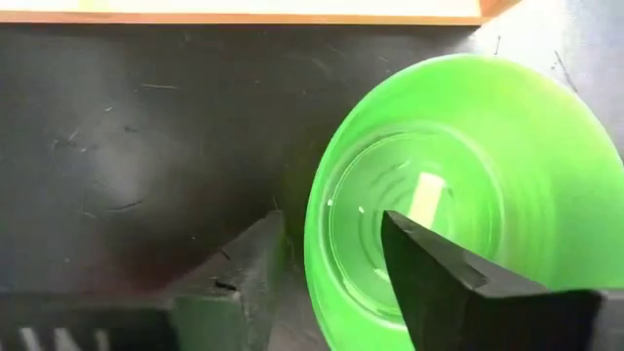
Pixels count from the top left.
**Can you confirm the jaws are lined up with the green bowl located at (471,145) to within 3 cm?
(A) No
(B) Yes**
(A)

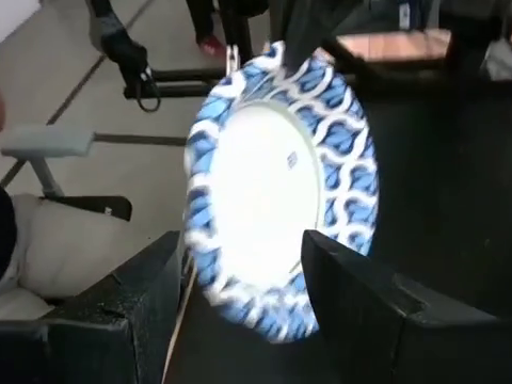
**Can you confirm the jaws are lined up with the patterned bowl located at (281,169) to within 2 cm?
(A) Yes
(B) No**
(B)

